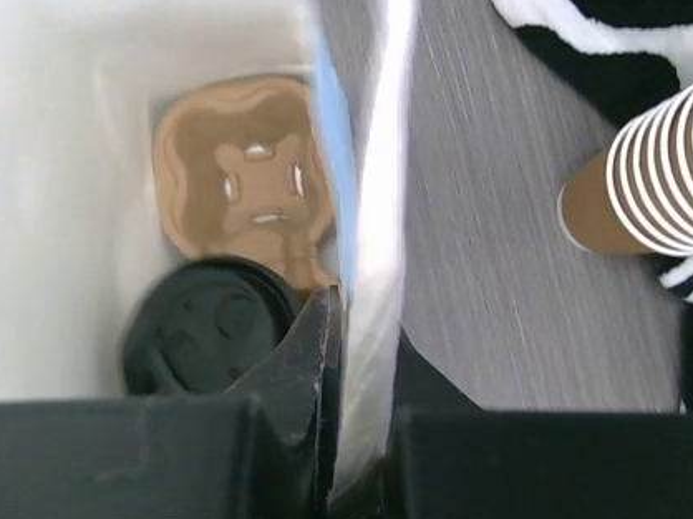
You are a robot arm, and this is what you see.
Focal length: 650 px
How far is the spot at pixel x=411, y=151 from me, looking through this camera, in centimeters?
44.8 centimeters.
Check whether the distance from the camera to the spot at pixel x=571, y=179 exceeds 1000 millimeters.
No.
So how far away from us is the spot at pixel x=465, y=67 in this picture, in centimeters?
46.4 centimeters.
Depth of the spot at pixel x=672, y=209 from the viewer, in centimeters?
33.0 centimeters.
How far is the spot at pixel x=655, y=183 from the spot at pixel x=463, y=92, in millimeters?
171 millimeters.
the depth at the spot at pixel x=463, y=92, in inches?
18.1 inches.
